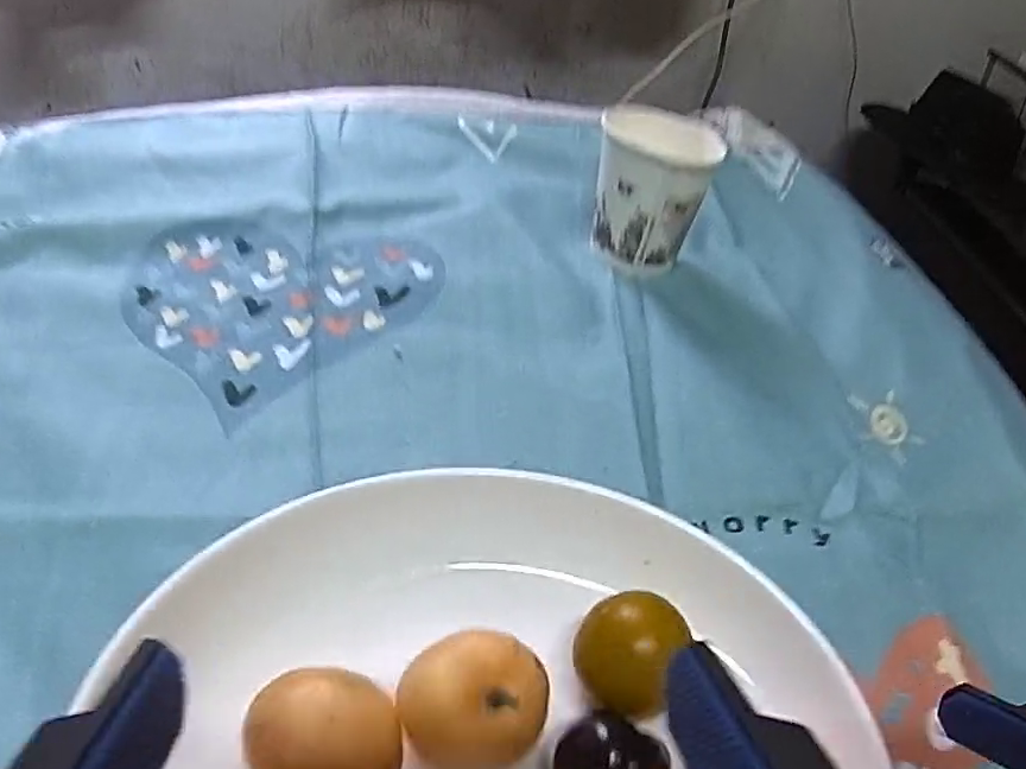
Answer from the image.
If the pale yellow fruit at pixel (470, 703) and the paper cup were both measured, the longer would be the paper cup.
For the paper cup to get to the pale yellow fruit at pixel (470, 703), it must be dragged across the image to the left.
The vertical direction in the picture that takes the paper cup to the pale yellow fruit at pixel (470, 703) is down.
toward the paper cup, the camera-relative depth direction for the pale yellow fruit at pixel (470, 703): farther
